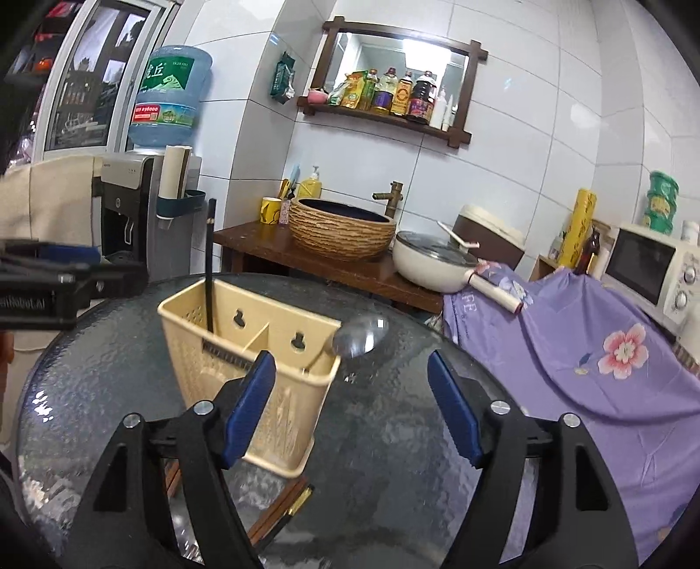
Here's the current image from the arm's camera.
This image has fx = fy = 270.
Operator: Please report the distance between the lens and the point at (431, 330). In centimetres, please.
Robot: The depth is 58.2 cm.
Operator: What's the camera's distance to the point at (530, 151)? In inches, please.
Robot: 35.8 in.
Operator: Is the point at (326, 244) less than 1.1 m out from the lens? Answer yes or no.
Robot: yes
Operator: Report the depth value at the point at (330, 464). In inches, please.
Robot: I'd estimate 9.5 in.
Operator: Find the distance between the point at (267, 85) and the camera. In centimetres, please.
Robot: Close to 77.9 cm.
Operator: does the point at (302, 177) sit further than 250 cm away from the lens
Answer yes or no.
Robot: no
